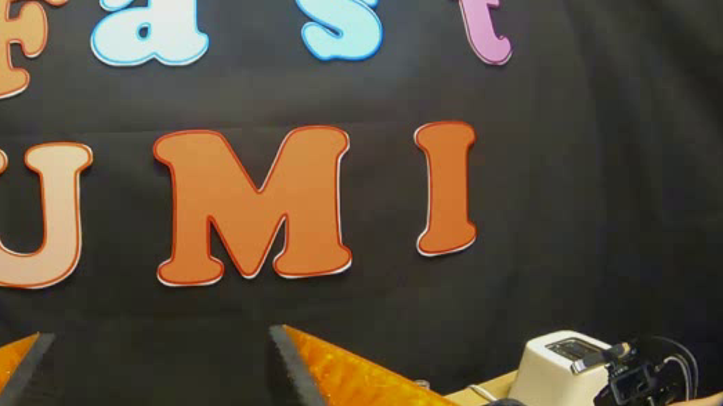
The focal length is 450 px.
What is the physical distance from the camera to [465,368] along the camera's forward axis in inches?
36.97

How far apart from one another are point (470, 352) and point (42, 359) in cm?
96.8

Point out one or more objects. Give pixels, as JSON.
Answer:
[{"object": "white toaster", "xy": [561, 374]}]

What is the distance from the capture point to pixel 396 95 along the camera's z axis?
32.41 inches

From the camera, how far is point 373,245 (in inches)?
32.02

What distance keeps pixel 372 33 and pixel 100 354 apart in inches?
32.82

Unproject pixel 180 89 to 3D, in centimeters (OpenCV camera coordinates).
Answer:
(-29.4, -21.6, 65.7)

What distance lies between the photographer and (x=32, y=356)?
4.14 inches

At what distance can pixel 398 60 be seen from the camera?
827 mm

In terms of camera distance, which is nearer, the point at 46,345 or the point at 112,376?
the point at 46,345

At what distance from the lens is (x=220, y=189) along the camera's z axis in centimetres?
68.9

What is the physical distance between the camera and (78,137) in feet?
1.937

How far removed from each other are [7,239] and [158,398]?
42.8 cm

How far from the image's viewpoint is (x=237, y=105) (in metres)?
0.697

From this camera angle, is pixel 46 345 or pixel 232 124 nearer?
pixel 46 345

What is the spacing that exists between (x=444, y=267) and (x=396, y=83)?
0.413 m

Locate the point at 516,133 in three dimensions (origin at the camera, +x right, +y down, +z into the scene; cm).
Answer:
(37.0, -15.4, 96.0)
